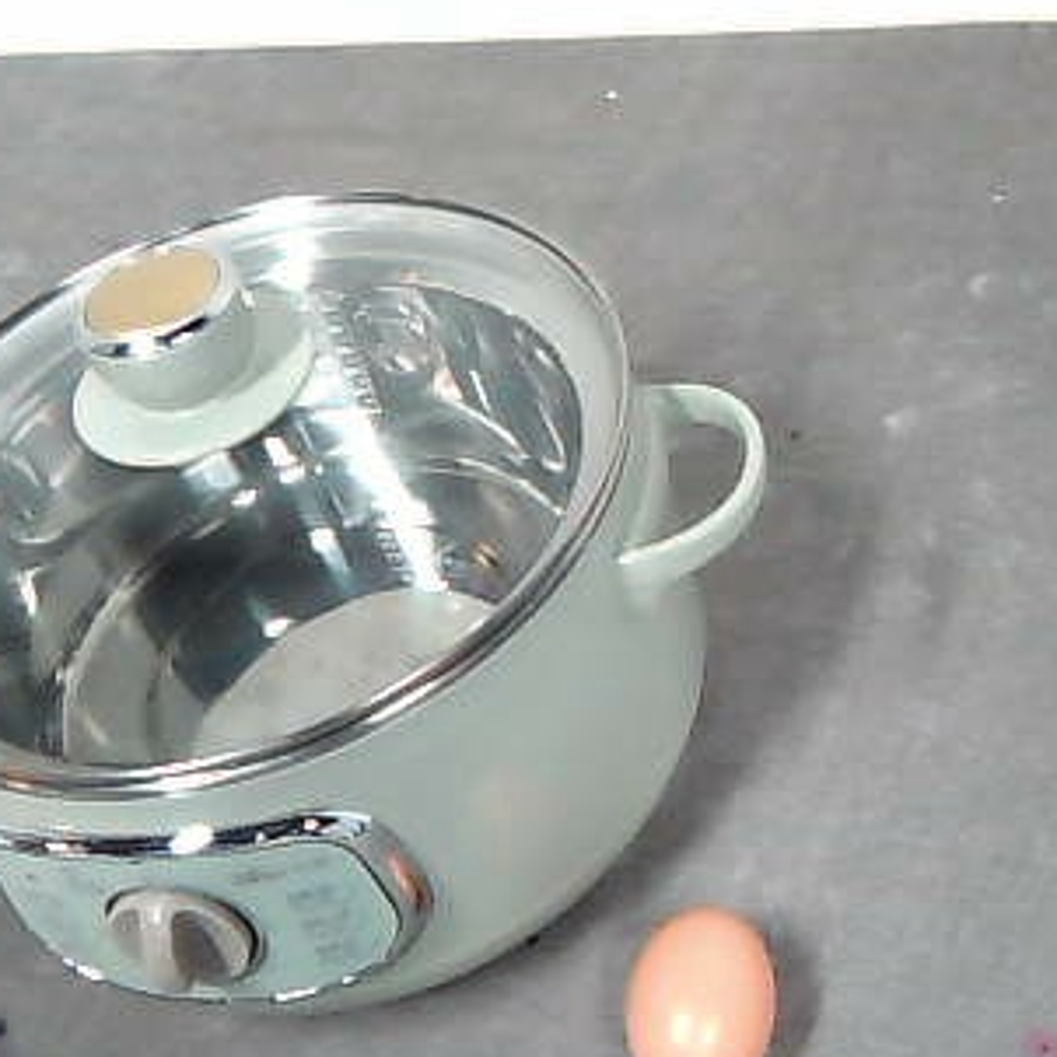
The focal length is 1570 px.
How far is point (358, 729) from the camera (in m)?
0.390
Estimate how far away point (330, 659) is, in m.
0.570
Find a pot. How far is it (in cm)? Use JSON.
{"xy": [320, 764], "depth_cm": 39.1}
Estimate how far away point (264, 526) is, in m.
0.558
